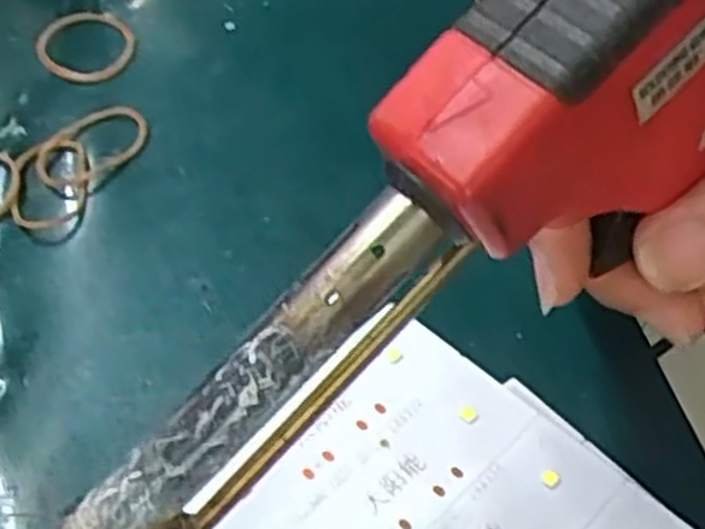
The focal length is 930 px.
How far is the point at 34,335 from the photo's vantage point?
0.235 metres

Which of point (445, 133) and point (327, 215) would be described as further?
point (327, 215)

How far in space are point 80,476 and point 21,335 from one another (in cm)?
4.5

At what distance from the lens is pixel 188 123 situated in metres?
0.287

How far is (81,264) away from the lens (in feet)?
0.817

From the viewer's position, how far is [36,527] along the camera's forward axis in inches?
7.94

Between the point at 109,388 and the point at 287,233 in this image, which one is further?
the point at 287,233

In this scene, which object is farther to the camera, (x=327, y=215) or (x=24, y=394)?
(x=327, y=215)

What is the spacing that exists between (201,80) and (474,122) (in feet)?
0.580

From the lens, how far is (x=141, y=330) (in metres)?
0.237

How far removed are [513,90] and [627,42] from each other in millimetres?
18

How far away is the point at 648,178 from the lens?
0.170m

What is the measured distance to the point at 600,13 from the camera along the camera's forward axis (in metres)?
0.138

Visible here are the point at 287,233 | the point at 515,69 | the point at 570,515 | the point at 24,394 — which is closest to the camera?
the point at 515,69

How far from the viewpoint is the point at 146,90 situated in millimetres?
294

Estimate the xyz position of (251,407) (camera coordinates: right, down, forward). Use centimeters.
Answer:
(-1.6, 2.3, 15.0)

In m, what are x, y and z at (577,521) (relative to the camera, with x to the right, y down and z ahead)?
(0.047, 0.054, 0.193)

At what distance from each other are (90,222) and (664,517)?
0.548 feet

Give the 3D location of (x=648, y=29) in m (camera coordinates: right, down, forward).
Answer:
(0.044, -0.035, 0.139)

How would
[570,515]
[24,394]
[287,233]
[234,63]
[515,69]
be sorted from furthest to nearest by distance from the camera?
[234,63]
[287,233]
[24,394]
[570,515]
[515,69]

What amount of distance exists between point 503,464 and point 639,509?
0.097 feet

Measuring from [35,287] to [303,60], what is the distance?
124 millimetres

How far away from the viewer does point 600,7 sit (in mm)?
139
